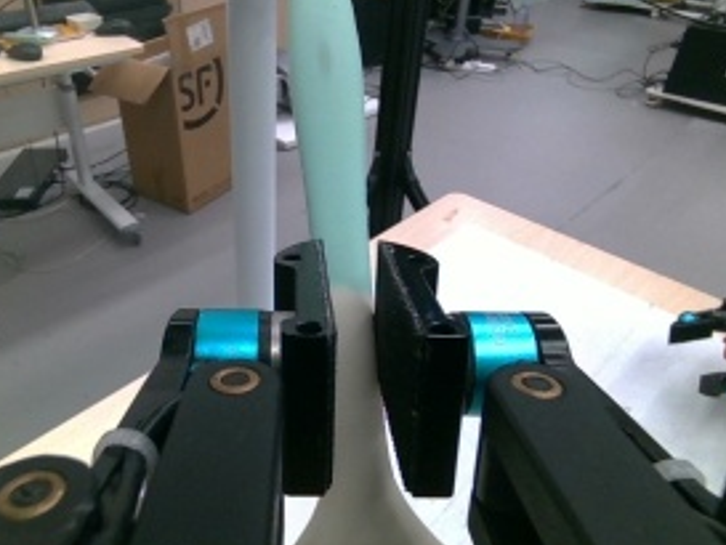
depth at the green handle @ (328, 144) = 0.4 feet
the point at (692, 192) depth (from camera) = 8.0 feet
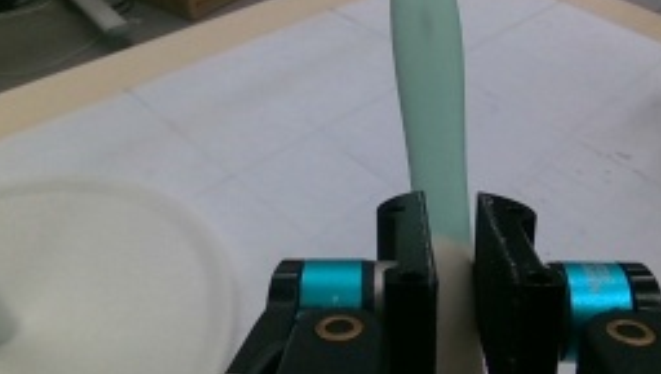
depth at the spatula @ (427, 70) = 0.4 feet
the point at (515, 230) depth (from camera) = 0.3 feet
